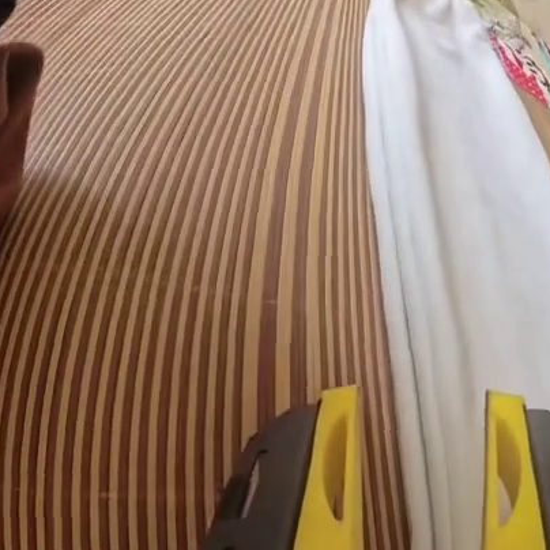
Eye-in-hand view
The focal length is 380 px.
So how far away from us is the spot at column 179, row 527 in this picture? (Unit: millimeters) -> I'd say 177 millimeters.
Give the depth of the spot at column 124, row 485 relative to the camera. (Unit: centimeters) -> 18.2 centimeters, roughly.
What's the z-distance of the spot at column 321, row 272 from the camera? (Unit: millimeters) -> Looks like 288 millimeters.
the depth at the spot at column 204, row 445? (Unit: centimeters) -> Somewhere near 20.6 centimeters.
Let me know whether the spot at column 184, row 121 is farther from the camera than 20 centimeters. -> yes
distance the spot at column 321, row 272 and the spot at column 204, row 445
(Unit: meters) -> I get 0.146 meters.
